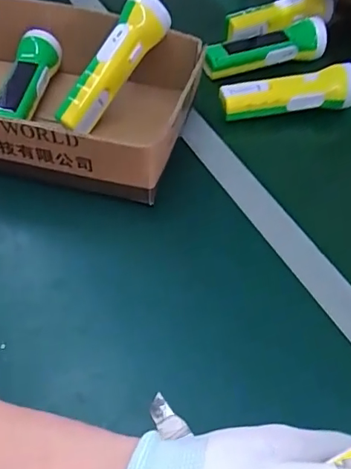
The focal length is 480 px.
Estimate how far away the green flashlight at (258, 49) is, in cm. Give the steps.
Endpoints: (203, 67), (327, 35)
Physical size ≈ 17.7 cm
Size in pixels = √((327 - 203)² + (67 - 35)²) = 128 px
Distance from the camera = focal length × physical size / size in pixels = 480 × 17.7 / 128 = 66.4 cm
